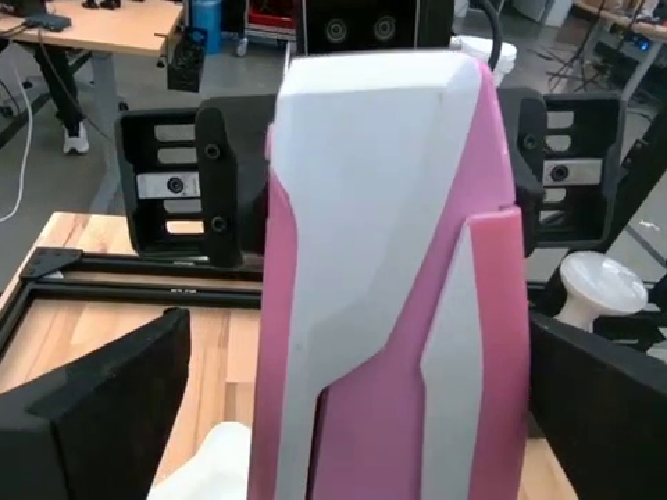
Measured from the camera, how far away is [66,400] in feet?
0.198

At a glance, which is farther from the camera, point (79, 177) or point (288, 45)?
point (288, 45)

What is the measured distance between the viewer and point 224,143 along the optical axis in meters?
0.149

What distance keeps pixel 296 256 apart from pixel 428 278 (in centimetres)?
2.5

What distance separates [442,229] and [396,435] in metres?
0.042

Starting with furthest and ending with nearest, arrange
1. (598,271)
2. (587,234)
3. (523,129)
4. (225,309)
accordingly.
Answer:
(225,309) → (598,271) → (587,234) → (523,129)

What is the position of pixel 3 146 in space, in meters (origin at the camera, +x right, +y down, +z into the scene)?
(-1.770, -0.556, 2.317)

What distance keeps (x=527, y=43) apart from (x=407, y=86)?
19.264ft

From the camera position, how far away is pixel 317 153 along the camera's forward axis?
0.261 feet

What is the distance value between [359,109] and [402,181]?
0.015 meters

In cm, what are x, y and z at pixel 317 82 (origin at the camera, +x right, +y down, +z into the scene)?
(-0.3, -3.0, 8.0)

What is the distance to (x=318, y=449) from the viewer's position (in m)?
0.093

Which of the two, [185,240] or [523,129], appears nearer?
[523,129]

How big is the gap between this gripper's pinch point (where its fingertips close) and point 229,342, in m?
0.486

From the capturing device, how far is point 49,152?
2.352 m

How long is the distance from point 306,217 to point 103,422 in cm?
4.7

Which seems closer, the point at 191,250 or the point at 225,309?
the point at 191,250

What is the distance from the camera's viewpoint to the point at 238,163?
13.0 centimetres

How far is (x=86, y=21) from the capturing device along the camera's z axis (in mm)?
1701

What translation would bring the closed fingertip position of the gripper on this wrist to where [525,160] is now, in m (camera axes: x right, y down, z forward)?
(0.060, -0.051, 0.046)

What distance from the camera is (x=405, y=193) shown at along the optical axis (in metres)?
0.080

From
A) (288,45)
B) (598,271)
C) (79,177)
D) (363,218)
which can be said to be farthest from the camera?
(288,45)

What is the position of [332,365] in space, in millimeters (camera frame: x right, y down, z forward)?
(0, 23, 87)

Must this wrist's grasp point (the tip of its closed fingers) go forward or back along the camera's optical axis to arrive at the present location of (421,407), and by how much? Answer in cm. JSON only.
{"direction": "back", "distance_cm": 2.0}

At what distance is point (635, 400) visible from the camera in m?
0.072

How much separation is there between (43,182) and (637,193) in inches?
94.91

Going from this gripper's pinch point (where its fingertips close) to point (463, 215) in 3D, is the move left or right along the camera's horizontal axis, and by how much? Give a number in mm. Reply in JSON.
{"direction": "right", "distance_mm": 19}
